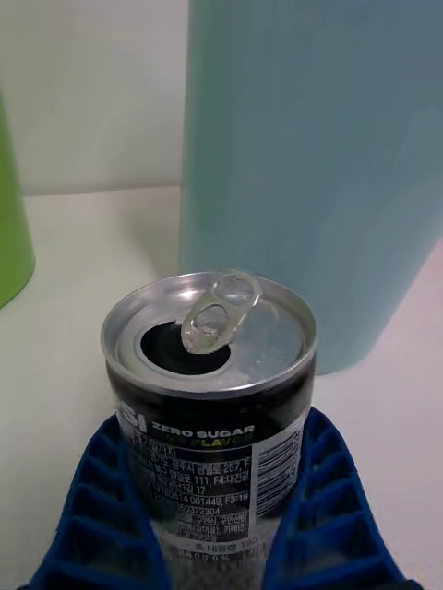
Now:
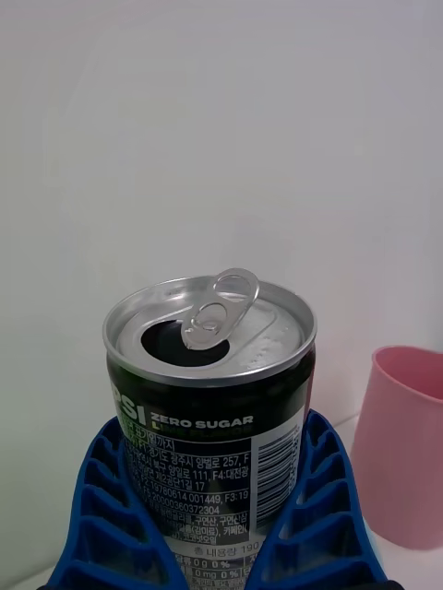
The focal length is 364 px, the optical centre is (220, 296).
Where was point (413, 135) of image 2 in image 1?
out of view
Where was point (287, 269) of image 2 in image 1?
out of view
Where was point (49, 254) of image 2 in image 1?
out of view
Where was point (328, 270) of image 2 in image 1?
out of view
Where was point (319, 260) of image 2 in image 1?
out of view
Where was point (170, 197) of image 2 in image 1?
out of view
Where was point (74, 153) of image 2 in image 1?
out of view
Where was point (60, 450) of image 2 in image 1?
[119, 15]
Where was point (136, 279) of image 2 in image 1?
out of view
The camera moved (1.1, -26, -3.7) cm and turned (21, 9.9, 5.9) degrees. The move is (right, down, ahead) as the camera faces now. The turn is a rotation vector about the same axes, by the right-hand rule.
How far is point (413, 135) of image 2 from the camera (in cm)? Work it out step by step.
Same point in image 1: out of view, so can't triangulate
Estimated depth ≈ 54.9 cm
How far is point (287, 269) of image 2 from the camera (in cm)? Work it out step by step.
Same point in image 1: out of view, so can't triangulate
Estimated depth ≈ 48.2 cm
